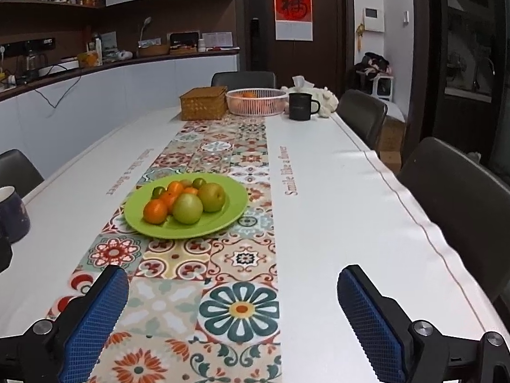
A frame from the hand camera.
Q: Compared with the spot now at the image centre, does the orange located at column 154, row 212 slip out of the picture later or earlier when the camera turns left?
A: later
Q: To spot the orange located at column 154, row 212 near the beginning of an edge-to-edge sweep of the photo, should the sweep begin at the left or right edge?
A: left
